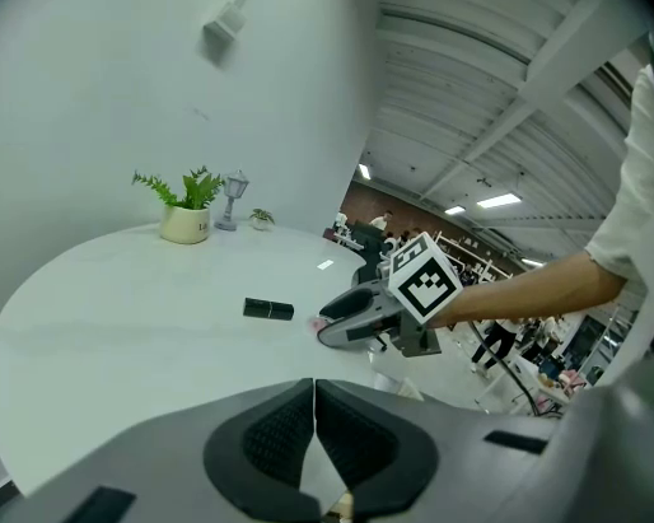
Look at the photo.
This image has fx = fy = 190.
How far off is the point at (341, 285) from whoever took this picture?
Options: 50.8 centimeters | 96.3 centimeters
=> 50.8 centimeters
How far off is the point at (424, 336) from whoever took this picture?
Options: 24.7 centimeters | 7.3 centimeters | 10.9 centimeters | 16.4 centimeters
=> 24.7 centimeters
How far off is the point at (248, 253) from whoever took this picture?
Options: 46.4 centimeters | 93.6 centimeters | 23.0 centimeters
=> 46.4 centimeters
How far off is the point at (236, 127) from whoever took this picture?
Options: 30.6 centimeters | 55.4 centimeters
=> 55.4 centimeters
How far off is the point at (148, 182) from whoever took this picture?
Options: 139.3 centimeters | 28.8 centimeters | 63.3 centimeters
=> 28.8 centimeters
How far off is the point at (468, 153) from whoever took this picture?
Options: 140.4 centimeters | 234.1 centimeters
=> 234.1 centimeters
